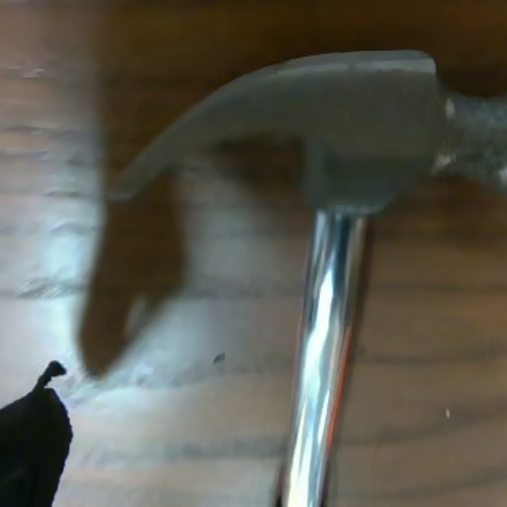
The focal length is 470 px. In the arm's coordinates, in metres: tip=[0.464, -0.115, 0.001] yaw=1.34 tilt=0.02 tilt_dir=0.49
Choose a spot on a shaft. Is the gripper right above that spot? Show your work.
Shaft: pixel (321, 371)
Going straight down, the gripper lands at: (287, 391)
Offset right in the picture ~ 0.007 m
Offset up in the picture ~ 0.008 m
Picture right, in the arm's axes = (cos(yaw), sin(yaw)) = (cos(1.34), sin(1.34)) = (0.229, 0.973)
Picture up, in the arm's axes = (-sin(yaw), cos(yaw)) = (-0.973, 0.229)
Move = offset right * picture right + offset up * picture up = 0.007 * (0.229, 0.973) + 0.008 * (-0.973, 0.229) = (-0.006, 0.009) m
Target = tip + move = (0.464, -0.115) + (-0.006, 0.009) = (0.458, -0.106) m
Length of the move = sqrt((-0.006)**2 + 0.009**2) = 0.011 m
Lined up (within 0.02 m)? 0.011 < 0.02, so yes
